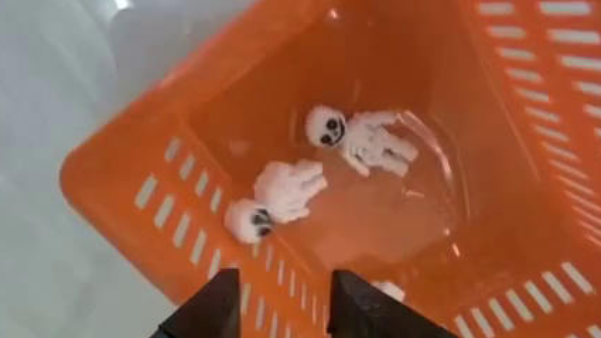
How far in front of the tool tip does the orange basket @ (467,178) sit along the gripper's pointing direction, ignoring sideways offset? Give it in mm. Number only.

55

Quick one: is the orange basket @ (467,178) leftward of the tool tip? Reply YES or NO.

NO.

